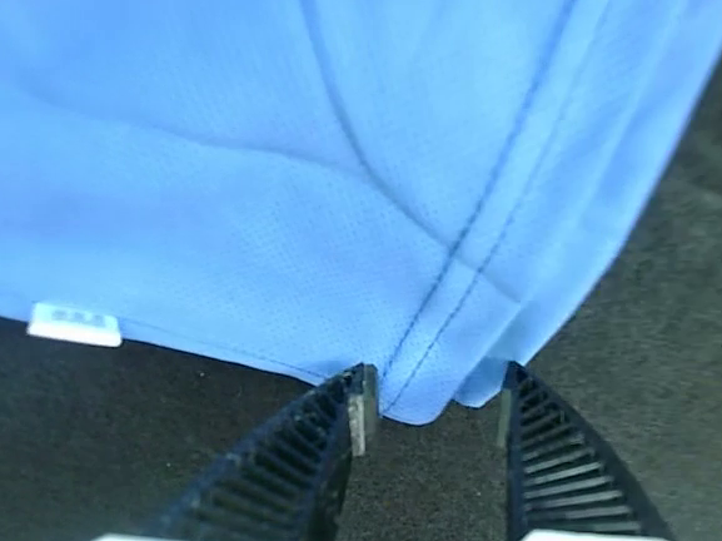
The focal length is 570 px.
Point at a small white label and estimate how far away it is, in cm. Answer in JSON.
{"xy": [75, 323], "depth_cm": 13.3}
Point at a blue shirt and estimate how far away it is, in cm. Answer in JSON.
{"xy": [377, 188], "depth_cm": 12.5}
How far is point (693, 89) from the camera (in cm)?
11.6
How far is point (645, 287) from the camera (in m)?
0.14
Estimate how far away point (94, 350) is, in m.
0.15
